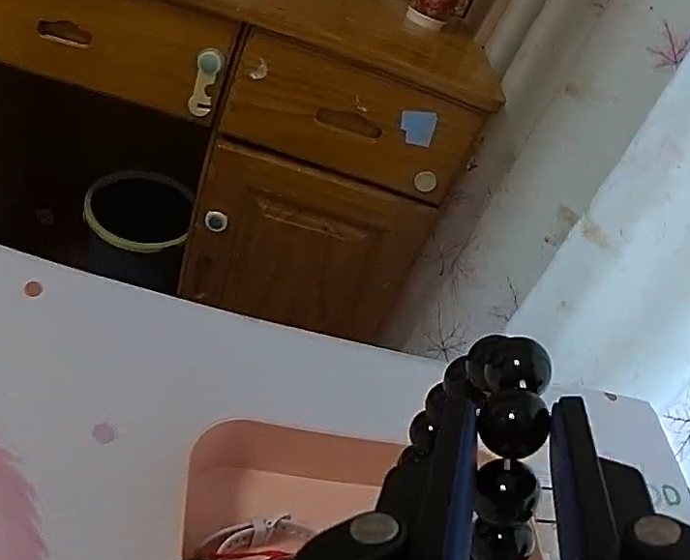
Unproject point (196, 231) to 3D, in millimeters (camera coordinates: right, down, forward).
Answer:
(-224, -69, 872)

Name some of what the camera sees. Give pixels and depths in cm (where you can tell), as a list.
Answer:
- black bead bracelet (507,492)
- bin (139,225): 109.9 cm
- pink tray (275,463): 31.0 cm

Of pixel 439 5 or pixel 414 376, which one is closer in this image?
pixel 414 376

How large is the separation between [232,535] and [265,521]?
0.019 metres

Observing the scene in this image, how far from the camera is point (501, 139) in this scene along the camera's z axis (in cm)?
73.9

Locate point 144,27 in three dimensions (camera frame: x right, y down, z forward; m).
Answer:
(-0.271, -0.308, 0.682)

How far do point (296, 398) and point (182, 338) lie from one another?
0.082 m

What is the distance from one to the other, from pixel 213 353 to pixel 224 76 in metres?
0.469

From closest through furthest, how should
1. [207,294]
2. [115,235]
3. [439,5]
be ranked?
[439,5] < [207,294] < [115,235]

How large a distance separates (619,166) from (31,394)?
17.90 inches

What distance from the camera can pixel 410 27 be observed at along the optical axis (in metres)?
0.841

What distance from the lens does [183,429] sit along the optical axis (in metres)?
0.322

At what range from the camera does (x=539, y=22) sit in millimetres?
722

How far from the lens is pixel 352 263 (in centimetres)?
90.1

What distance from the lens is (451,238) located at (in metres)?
0.812

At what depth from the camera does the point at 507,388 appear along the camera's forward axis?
118 millimetres

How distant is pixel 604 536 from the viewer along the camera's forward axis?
0.227ft

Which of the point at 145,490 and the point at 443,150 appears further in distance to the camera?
the point at 443,150
